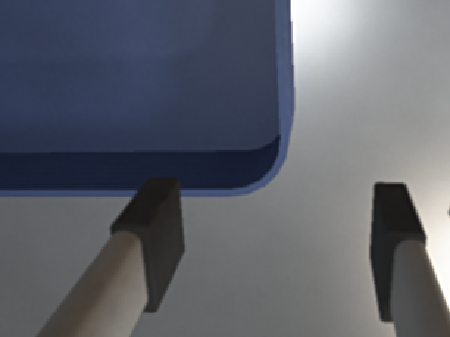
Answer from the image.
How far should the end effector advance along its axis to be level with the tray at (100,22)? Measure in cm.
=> 8.6 centimetres
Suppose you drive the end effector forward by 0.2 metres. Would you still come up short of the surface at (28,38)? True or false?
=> False
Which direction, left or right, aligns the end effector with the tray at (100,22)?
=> Left
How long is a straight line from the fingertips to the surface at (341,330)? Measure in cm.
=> 15.1 centimetres
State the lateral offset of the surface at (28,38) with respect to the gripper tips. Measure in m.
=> Left by 0.121 metres
